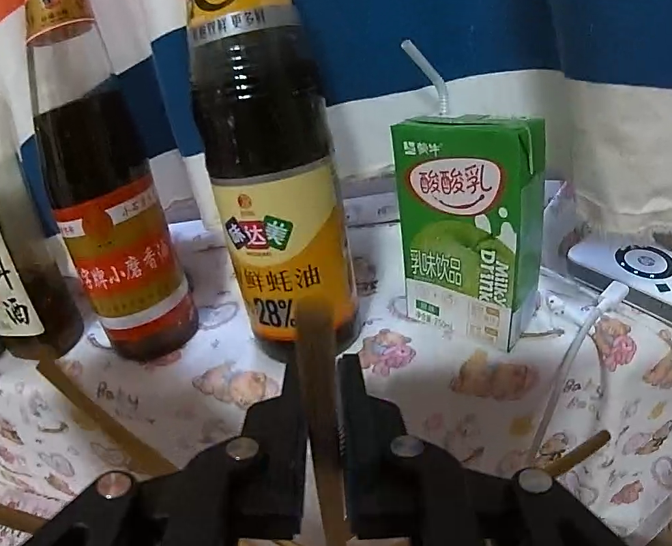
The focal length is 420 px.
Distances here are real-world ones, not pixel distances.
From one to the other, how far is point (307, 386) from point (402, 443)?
0.026 metres

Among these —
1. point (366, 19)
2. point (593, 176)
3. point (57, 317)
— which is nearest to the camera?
point (593, 176)

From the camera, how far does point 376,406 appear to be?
0.100 meters

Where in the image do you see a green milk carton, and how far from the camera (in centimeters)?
(466,221), 17.8 centimeters

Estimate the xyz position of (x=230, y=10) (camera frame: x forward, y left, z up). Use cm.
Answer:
(13.2, 3.9, 10.0)

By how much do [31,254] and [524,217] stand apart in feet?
0.926

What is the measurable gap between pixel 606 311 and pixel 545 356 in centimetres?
4.4

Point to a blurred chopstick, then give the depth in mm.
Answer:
(323, 453), 98 mm

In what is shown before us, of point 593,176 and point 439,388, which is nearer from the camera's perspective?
point 593,176

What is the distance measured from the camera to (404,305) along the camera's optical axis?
0.240 meters

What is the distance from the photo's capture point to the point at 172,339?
23.0 cm

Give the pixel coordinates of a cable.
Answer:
(613, 295)

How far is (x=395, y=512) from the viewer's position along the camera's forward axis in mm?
69

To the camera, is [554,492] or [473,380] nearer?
[554,492]

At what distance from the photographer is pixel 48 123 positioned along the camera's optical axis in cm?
16.9

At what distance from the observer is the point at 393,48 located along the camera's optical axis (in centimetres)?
18.1

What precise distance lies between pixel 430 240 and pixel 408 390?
0.240ft

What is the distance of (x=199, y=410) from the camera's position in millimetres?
205

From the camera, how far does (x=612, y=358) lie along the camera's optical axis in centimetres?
17.8

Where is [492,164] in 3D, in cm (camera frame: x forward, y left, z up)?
(15.7, -6.4, 4.3)
